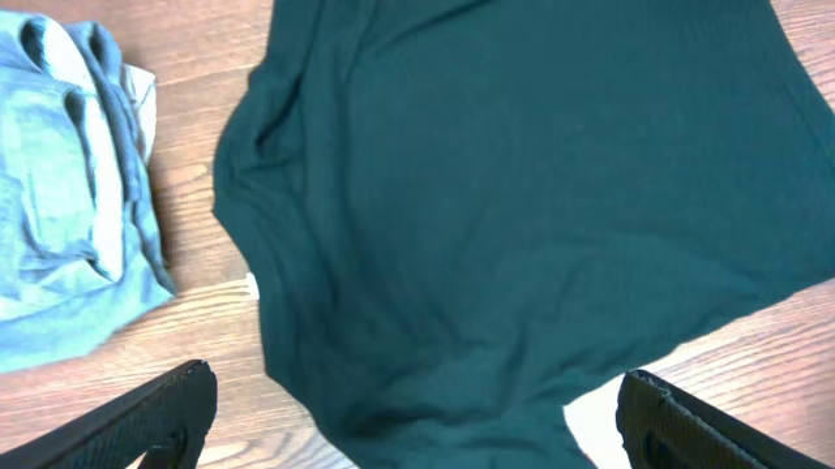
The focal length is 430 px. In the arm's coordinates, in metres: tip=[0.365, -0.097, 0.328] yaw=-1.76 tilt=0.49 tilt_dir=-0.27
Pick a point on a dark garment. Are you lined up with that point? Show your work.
Dark garment: pixel (526, 176)
Where the gripper would land: (403, 279)
Gap right in the picture: about 0.125 m
Gap up in the picture: about 0.107 m
Picture right, in the arm's axes = (cos(yaw), sin(yaw)) = (cos(-1.76), sin(-1.76)) = (-0.188, -0.982)
Picture up, in the arm's axes = (-sin(yaw), cos(yaw)) = (0.982, -0.188)
Move = gap right * picture right + gap up * picture up = 0.125 * (-0.188, -0.982) + 0.107 * (0.982, -0.188) = (0.082, -0.143) m
Target = tip + move = (0.365, -0.097) + (0.082, -0.143) = (0.447, -0.240) m
Distance to move = sqrt(0.082^2 + (-0.143)^2) = 0.165 m
Lined up (within 0.02 m)? 0.165 >= 0.02, so no
